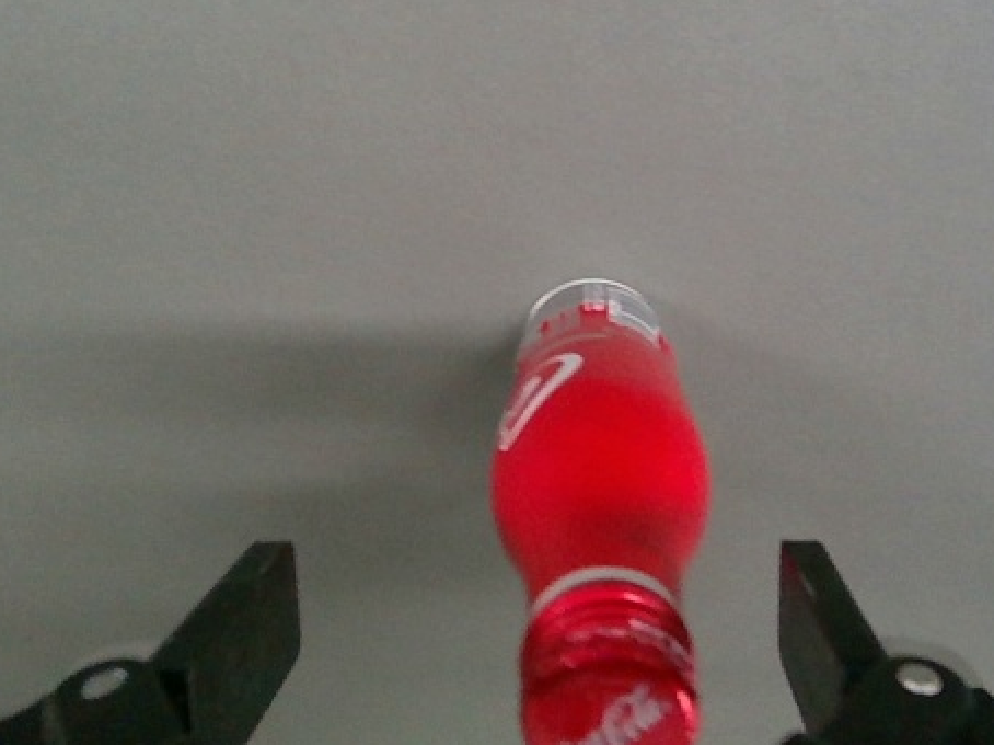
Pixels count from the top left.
Query: Operator check: the bottle left or right of TCP?
Result: Right
Query: I'd like to know the vertical offset, gripper frame, from my fingers' line to the bottle. (in centimetres)
Result: 2 cm up
